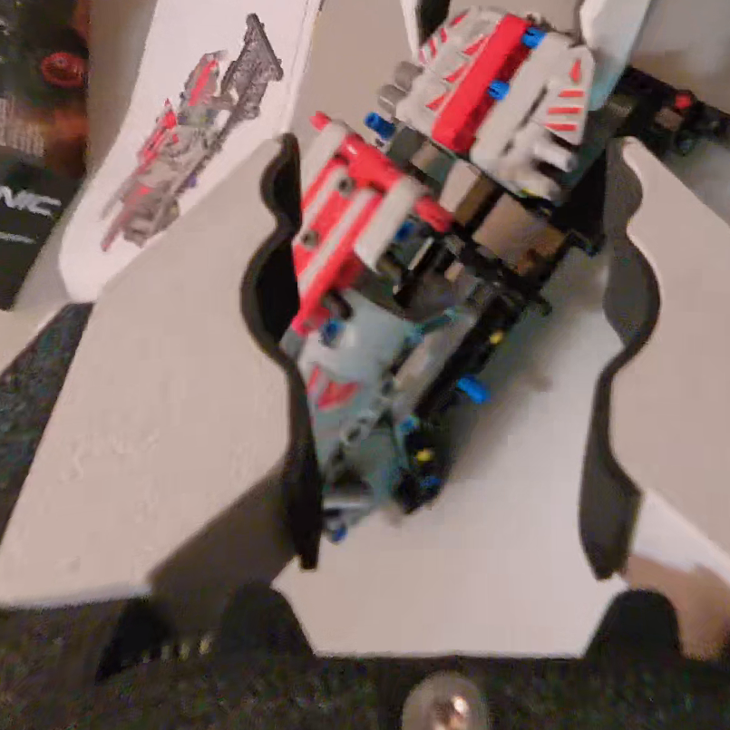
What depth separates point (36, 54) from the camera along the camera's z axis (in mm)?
401

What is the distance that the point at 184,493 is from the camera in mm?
76

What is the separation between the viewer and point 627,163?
0.113 metres

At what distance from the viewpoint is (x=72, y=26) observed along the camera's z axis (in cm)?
42.3

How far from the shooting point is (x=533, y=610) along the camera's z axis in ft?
0.783

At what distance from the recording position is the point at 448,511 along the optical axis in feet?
0.850
